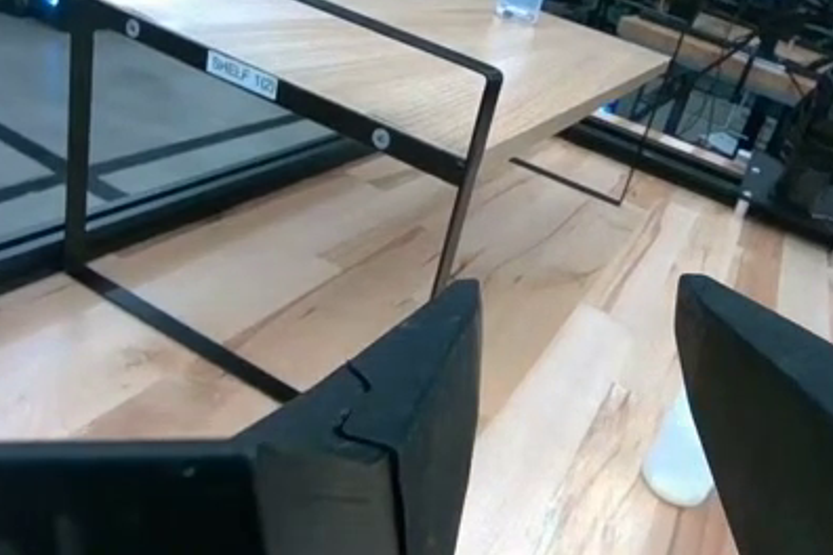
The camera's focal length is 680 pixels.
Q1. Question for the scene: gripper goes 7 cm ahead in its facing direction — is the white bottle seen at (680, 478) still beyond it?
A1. yes

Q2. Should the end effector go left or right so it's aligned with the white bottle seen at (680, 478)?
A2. right

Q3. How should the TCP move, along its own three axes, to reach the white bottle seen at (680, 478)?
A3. 6.7 cm to the right, 18.1 cm down and 15.8 cm forward

